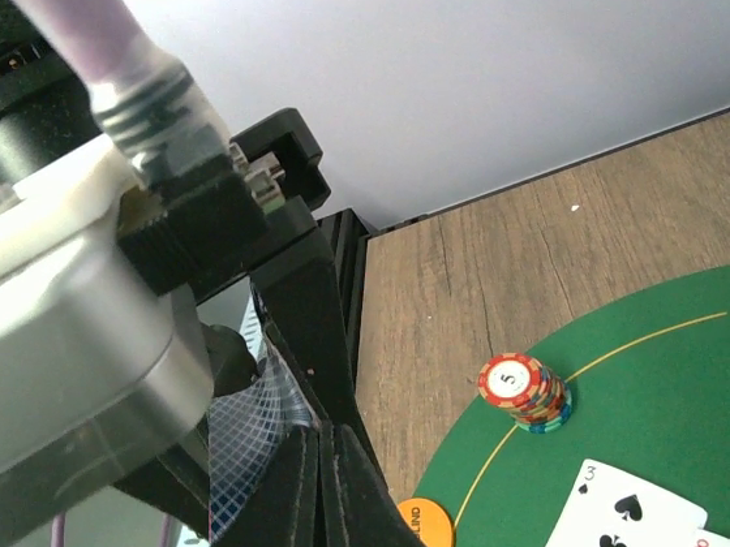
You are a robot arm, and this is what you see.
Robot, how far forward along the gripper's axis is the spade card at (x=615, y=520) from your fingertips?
around 4.8 in
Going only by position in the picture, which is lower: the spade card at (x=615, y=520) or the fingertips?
the spade card at (x=615, y=520)
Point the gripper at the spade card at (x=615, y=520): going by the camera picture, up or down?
down
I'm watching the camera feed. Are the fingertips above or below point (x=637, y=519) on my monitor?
above
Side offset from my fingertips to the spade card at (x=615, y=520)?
right by 6.4 in
